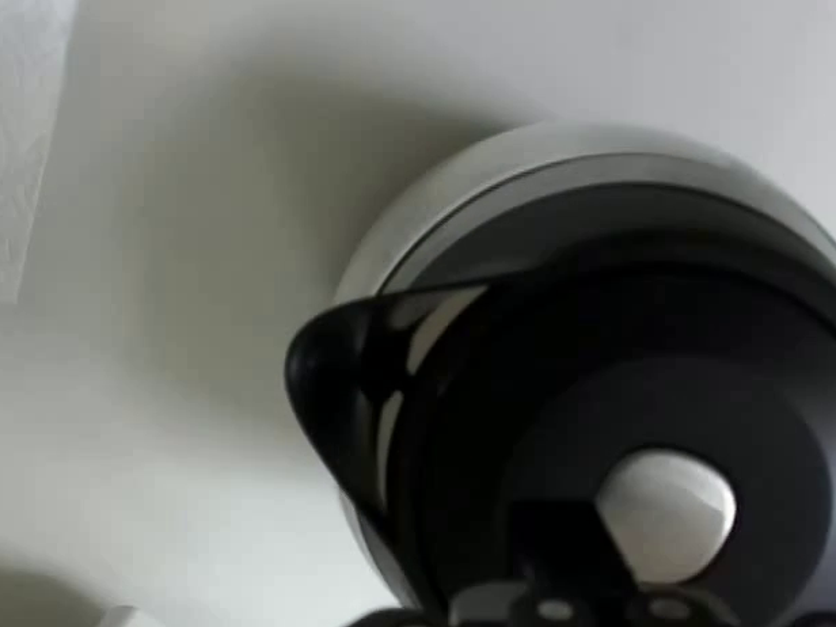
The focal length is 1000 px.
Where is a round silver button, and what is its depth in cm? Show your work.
Pixel: (669, 510)
Endpoints: (636, 453), (704, 569)
Span in the image = sqrt((704 - 636)^2 + (569 - 453)^2) = 134 px
True span: about 2.6 cm
Distance from the camera = focal length * true span / span in the image = 1000 * 2.6 / 134 = 19.4 cm
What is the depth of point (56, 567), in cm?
45.0
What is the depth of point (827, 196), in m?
0.383
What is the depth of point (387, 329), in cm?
20.6
